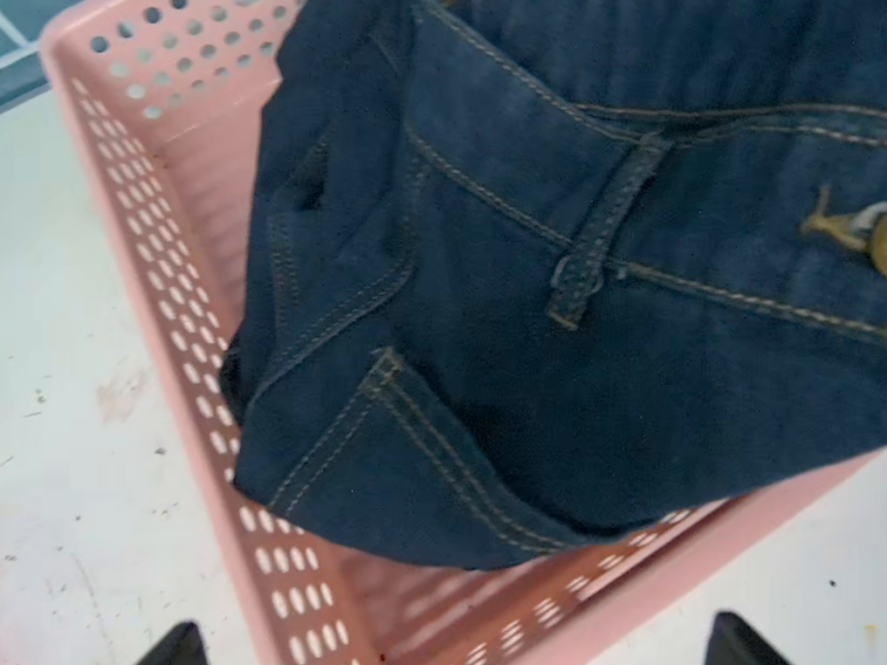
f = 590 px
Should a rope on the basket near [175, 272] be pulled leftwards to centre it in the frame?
no
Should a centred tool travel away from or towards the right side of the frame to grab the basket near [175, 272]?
away from
